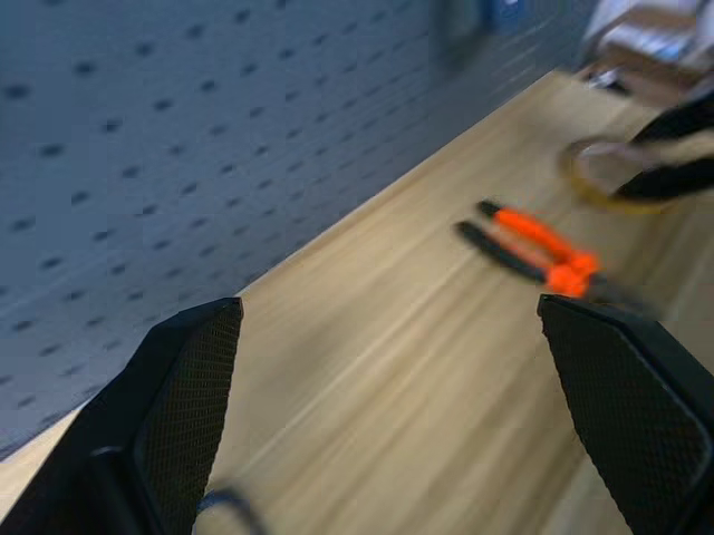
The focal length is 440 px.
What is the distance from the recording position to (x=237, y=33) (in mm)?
203

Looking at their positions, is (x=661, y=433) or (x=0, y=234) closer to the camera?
(x=661, y=433)

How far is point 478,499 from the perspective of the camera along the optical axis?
0.226m

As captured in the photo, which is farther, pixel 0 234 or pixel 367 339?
pixel 367 339

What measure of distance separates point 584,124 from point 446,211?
21.1 centimetres

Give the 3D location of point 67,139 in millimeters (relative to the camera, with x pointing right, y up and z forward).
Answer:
(-117, 53, 175)

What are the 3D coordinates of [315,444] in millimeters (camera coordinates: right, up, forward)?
(-23, -96, 242)

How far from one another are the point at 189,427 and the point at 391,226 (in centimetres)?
28.4

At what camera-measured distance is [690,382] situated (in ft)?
0.207

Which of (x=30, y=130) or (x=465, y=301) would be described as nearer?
(x=30, y=130)

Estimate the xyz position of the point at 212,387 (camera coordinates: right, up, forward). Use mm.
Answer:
(-28, -22, 84)

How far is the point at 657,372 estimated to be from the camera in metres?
0.065

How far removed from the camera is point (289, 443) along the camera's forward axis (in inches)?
9.45

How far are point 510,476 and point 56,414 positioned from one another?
0.259m

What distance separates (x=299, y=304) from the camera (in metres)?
0.295

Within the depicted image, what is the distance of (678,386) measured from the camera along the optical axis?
62 mm

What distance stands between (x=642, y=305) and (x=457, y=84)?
0.746 ft

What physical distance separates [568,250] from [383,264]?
0.449 feet

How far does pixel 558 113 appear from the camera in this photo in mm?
457

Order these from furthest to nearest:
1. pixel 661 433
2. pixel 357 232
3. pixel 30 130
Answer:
pixel 357 232, pixel 30 130, pixel 661 433

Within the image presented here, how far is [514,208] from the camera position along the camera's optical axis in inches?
14.08

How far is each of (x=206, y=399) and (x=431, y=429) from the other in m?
0.193

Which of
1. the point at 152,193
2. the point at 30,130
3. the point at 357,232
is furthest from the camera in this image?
the point at 357,232
